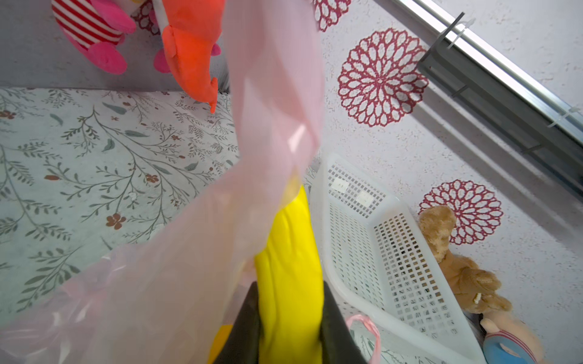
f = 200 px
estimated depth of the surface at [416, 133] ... 51.4 cm.
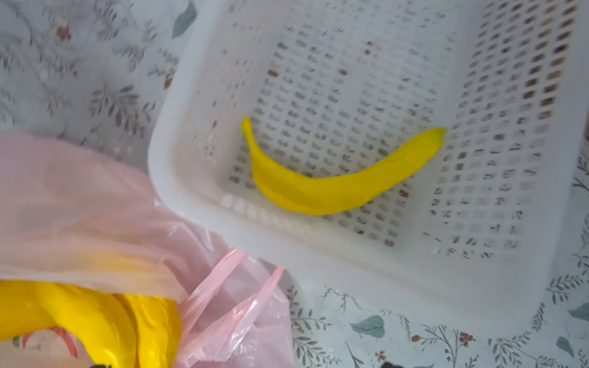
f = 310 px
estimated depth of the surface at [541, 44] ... 28.3 cm.
